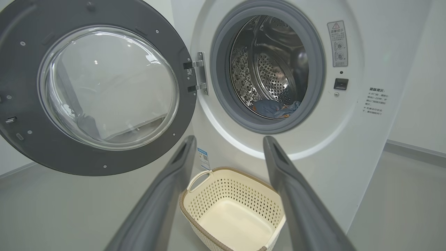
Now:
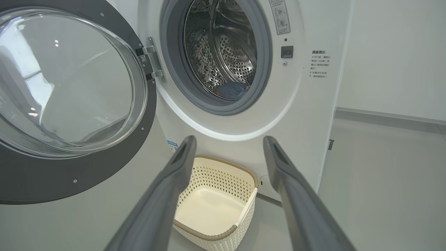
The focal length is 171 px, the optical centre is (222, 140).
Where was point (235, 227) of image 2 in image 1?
[264, 248]
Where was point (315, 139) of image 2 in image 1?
[357, 172]
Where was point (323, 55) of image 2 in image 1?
[381, 93]
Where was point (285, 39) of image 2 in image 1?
[341, 72]
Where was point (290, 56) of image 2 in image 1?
[344, 88]
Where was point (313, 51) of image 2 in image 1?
[370, 88]
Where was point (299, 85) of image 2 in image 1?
[349, 118]
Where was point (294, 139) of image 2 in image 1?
[334, 169]
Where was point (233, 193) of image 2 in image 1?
[261, 213]
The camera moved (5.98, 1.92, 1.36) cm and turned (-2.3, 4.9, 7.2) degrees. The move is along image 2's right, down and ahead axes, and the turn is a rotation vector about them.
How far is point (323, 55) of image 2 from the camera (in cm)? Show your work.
Match in image 1: (381, 93)
Lens distortion: too large to triangulate
Depth by eye ≈ 27.5 cm
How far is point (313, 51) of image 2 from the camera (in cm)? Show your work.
Match in image 1: (370, 88)
Lens distortion: too large to triangulate
Depth by eye ≈ 28.0 cm
